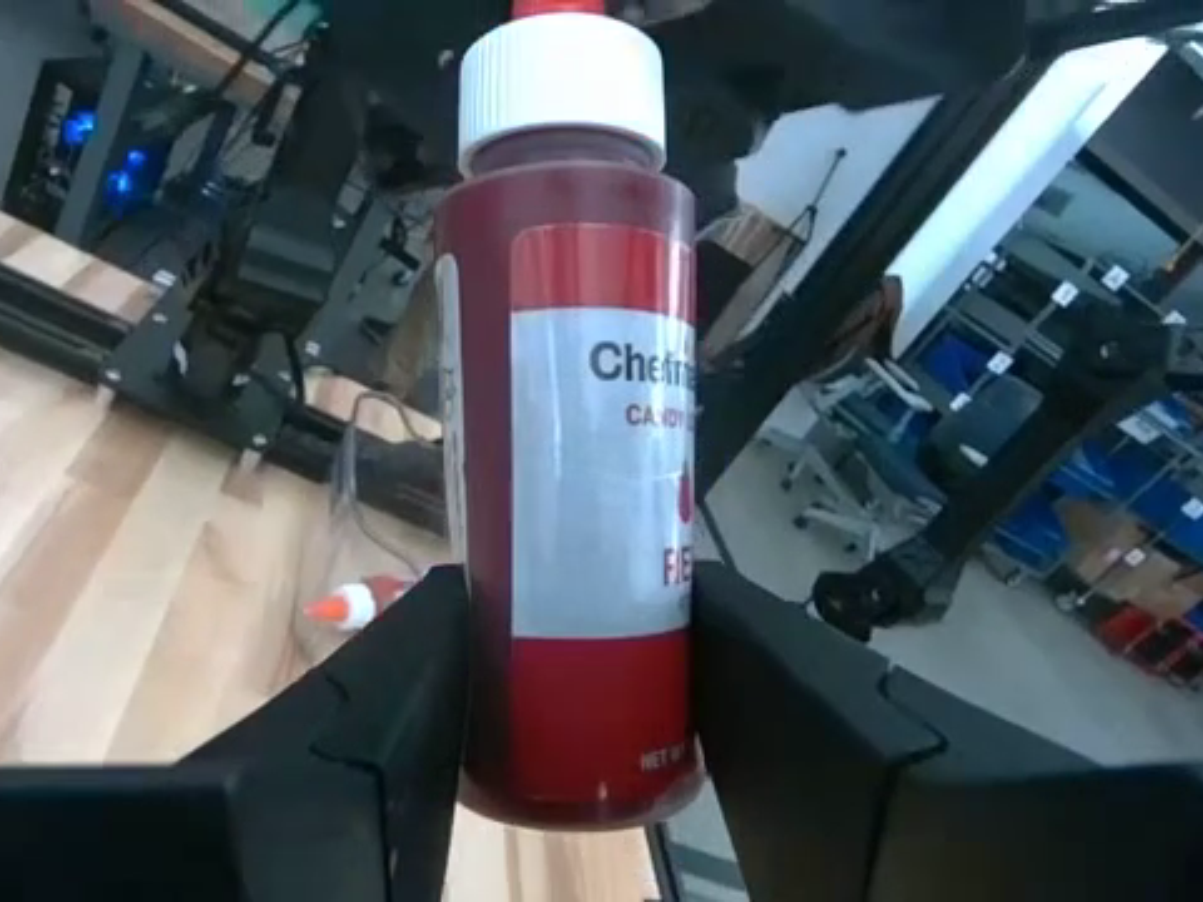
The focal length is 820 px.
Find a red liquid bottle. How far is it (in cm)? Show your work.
Location: (565, 452)
Endpoints: (444, 417), (692, 413)
Span in pixels = sqrt((692 - 444)**2 + (417 - 413)**2) = 248 px
Real span ~ 3.0 cm
Depth = focal length * real span / span in pixels = 820 * 3.0 / 248 = 9.9 cm
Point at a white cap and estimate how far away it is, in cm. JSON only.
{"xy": [562, 91], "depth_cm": 9.6}
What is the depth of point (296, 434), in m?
0.632
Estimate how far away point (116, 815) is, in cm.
3.4
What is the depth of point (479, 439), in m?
0.096
